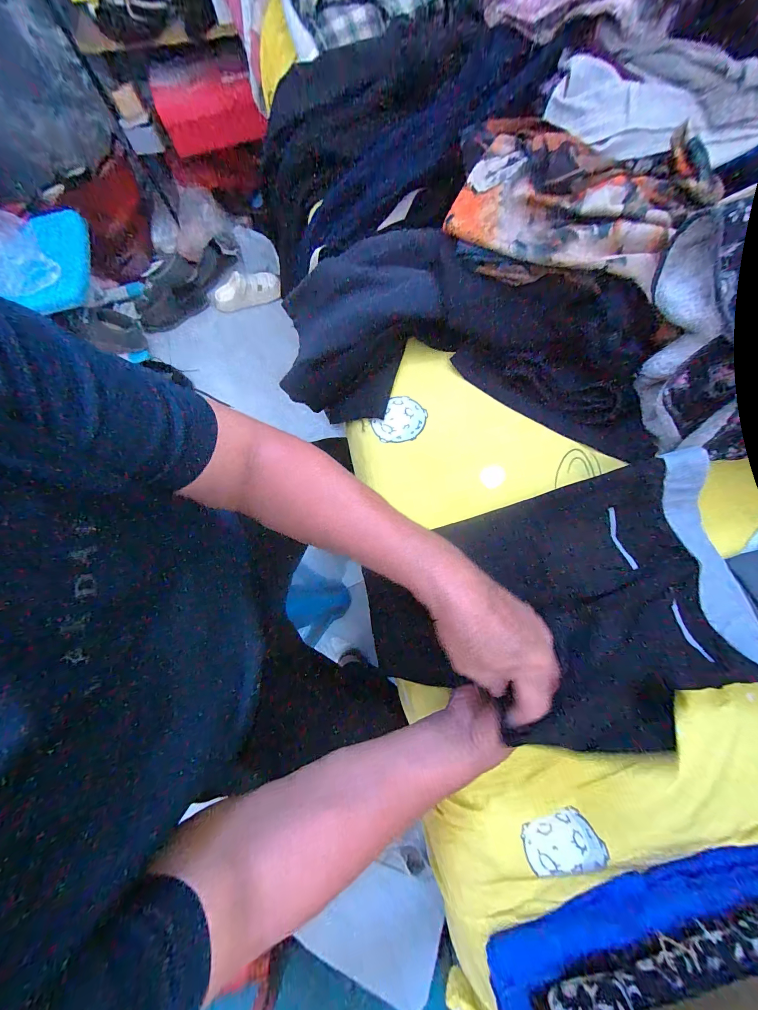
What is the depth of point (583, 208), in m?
0.374
